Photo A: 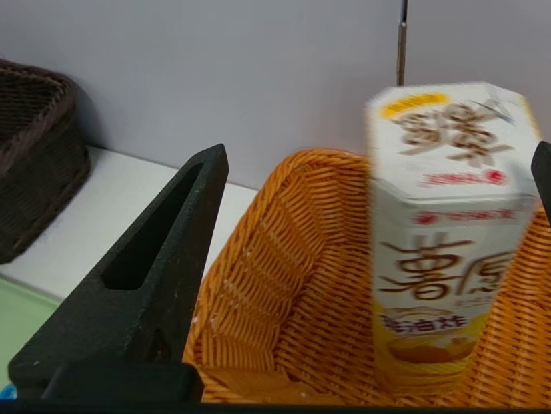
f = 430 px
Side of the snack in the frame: right.
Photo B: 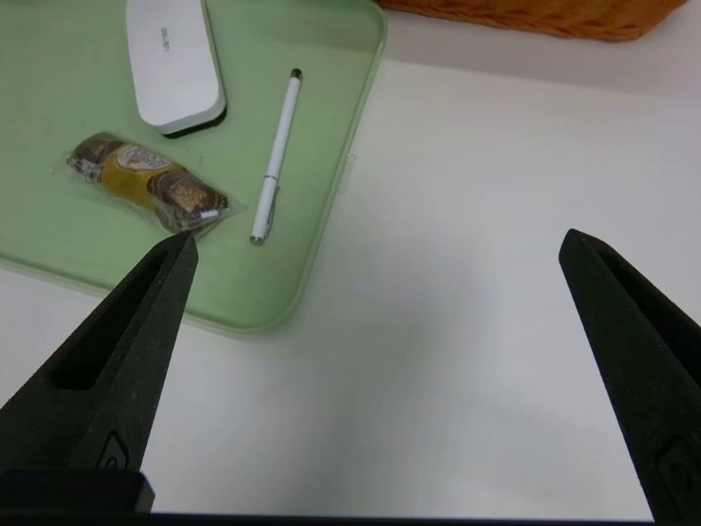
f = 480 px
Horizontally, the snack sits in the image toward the left.
